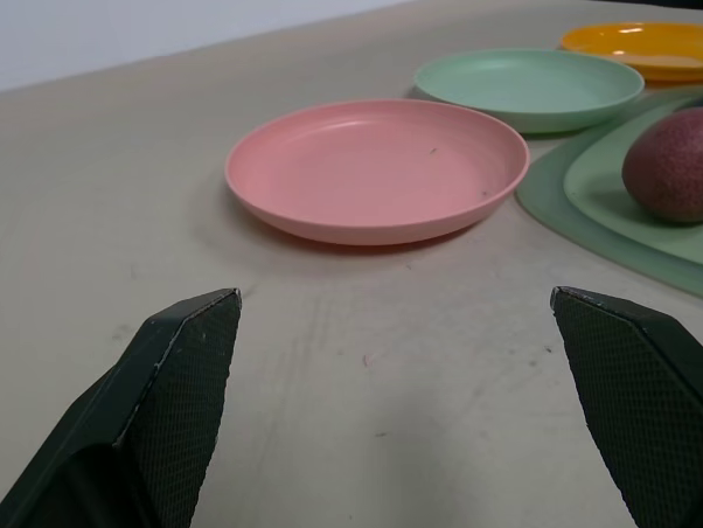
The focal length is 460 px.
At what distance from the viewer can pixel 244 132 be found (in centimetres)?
39.4

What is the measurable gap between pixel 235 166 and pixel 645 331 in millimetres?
266

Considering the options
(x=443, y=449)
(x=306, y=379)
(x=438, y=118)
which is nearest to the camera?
(x=443, y=449)

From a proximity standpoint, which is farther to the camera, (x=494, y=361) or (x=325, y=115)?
(x=325, y=115)

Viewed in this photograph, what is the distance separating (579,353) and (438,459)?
0.263 ft

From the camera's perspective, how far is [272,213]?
9.70 inches

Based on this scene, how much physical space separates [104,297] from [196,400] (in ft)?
0.616

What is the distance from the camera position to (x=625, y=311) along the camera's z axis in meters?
0.080

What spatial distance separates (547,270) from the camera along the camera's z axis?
0.228m

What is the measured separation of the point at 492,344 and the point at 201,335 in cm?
14.3

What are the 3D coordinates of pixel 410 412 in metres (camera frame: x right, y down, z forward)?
(0.022, 0.055, 0.170)

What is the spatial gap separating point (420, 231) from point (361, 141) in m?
0.138

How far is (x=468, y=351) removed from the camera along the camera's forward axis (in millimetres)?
192

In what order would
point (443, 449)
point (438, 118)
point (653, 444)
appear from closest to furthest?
point (653, 444)
point (443, 449)
point (438, 118)

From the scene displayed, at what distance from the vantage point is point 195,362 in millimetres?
78

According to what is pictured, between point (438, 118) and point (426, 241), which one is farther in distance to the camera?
point (438, 118)

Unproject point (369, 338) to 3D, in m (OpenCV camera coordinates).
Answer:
(0.008, 0.032, 0.202)

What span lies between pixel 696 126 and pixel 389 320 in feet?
0.573

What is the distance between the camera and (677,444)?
63mm

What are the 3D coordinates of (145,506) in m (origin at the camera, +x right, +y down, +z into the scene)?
(-0.028, 0.033, 0.062)

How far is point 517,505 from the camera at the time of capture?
0.460 feet

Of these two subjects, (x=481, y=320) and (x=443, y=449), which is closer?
(x=443, y=449)

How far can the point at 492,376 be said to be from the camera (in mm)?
180
